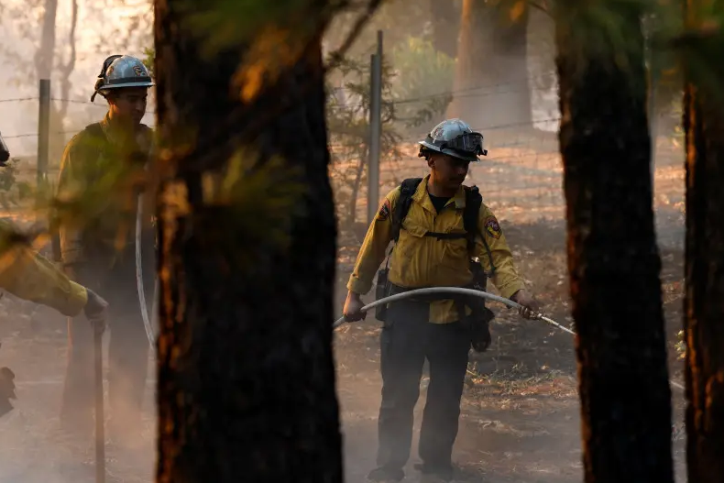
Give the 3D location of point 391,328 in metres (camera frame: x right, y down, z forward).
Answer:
(0.17, 0.50, 16.45)

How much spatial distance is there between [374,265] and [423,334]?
488 mm

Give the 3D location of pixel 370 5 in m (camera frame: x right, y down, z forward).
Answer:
(0.02, -0.47, 5.68)

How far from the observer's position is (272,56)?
5625mm

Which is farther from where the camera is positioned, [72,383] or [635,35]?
[72,383]

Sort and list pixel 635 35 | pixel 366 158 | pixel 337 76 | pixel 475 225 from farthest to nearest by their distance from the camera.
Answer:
pixel 337 76 > pixel 366 158 > pixel 475 225 > pixel 635 35

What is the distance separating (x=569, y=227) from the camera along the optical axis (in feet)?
28.0

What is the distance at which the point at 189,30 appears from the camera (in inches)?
253

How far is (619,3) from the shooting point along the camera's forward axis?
528cm

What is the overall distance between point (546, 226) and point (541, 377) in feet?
34.8

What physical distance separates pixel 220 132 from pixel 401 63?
48.0 metres

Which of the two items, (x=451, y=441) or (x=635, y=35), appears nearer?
(x=635, y=35)

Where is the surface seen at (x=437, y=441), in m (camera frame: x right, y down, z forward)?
(0.44, 1.17, 16.70)

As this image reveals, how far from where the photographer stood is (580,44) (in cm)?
633

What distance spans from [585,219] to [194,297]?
2203 mm

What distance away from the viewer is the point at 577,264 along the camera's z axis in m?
8.44

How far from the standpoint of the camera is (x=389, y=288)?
53.5ft

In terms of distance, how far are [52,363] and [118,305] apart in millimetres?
5916

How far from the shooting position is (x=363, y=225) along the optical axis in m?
31.5

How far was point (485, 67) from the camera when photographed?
5064 centimetres

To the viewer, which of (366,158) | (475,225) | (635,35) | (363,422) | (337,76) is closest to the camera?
(635,35)

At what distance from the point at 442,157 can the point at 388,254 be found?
2207 millimetres
